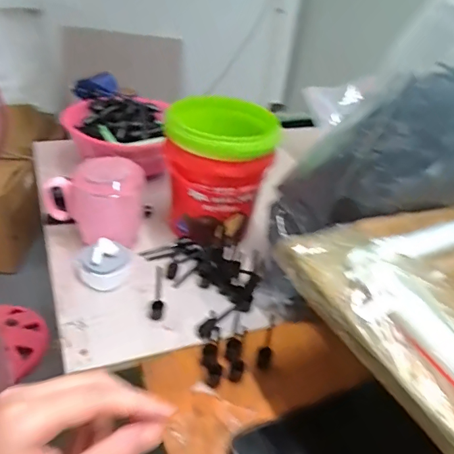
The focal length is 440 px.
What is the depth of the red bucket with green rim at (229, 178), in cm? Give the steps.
Endpoints: (233, 98), (233, 243)
True size ≈ 18.1 cm
Apparent size = 243 − 98 = 145 px
Distance from the camera = focal length × true size ÷ apparent size = 440 × 18.1 ÷ 145 = 54.9 cm
